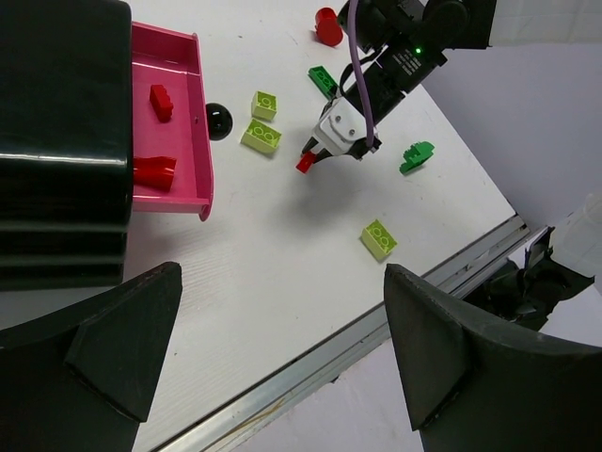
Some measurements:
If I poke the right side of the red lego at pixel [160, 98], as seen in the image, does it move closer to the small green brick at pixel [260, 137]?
No
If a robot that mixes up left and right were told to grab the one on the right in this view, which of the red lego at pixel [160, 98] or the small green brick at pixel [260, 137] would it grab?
The red lego
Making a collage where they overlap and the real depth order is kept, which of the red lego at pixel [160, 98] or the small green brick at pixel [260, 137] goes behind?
The small green brick
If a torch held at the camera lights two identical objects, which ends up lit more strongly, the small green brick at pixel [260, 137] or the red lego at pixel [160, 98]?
The red lego
